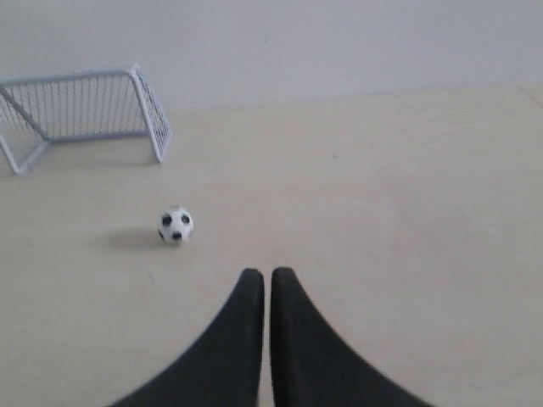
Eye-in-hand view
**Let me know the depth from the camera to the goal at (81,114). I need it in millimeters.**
about 651 mm

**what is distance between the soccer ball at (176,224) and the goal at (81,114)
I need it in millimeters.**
about 341 mm

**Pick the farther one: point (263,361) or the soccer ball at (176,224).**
the soccer ball at (176,224)

